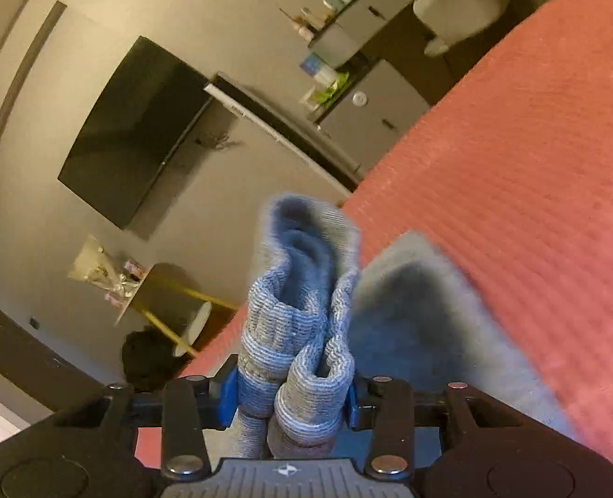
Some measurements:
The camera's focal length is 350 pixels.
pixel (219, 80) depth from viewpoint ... 140 cm
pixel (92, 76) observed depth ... 151 cm
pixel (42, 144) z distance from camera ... 163 cm
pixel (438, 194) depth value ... 38 cm
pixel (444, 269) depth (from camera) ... 25 cm
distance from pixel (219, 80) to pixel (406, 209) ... 132 cm
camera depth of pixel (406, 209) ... 42 cm
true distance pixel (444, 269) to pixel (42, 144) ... 232 cm
